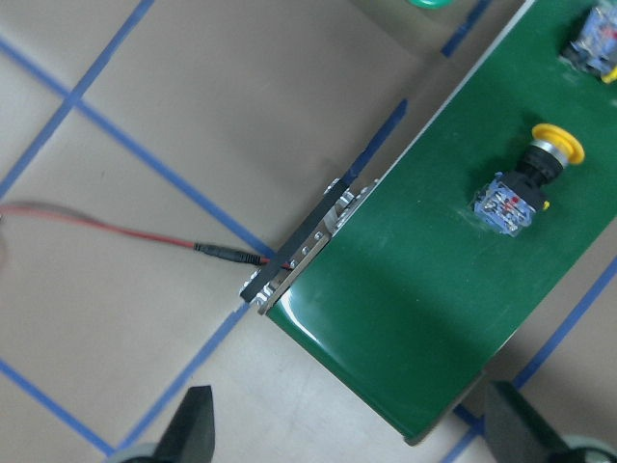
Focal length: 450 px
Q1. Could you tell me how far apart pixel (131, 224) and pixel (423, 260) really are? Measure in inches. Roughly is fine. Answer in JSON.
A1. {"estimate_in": 10}

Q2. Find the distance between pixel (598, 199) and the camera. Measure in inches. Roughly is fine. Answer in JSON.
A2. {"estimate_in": 13}

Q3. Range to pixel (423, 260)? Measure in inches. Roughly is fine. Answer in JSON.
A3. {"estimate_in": 13}

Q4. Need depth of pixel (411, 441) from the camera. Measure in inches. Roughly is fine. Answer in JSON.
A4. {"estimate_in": 13}

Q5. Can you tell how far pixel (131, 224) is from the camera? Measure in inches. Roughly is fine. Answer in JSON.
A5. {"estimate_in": 16}

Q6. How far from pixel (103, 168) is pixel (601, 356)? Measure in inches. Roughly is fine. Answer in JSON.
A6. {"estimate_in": 19}

